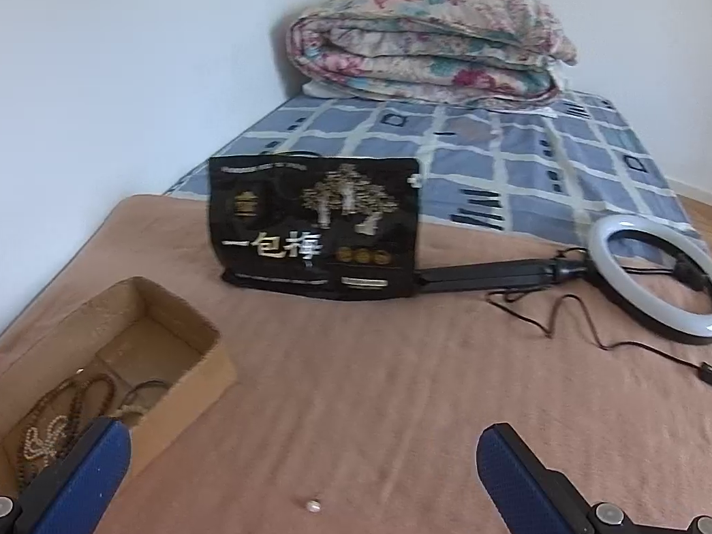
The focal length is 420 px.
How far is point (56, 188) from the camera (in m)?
0.563
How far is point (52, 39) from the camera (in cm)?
46.6
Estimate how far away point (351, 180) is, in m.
0.413
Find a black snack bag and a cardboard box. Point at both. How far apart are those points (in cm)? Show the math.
Black snack bag: at (294, 223), depth ≈ 45.4 cm
Cardboard box: at (135, 334), depth ≈ 45.8 cm
Gap across the image ≈ 22.2 cm
Depth gap = 45.8 - 45.4 = 0.4 cm
Distance = √(gap across the image² + depth gap²) = √(22.2² + 0.4²) = 22.2 cm
